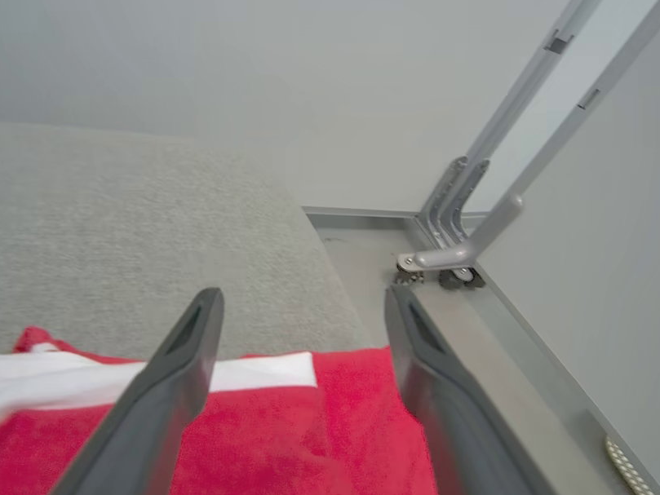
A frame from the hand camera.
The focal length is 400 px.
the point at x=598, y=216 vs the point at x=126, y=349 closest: the point at x=126, y=349
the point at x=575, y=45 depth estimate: 70.9 cm
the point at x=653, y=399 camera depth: 55.2 cm
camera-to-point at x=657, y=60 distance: 53.3 cm
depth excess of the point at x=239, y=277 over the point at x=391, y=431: 6.2 cm
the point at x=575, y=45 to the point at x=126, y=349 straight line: 82.6 cm
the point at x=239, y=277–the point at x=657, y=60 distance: 60.4 cm
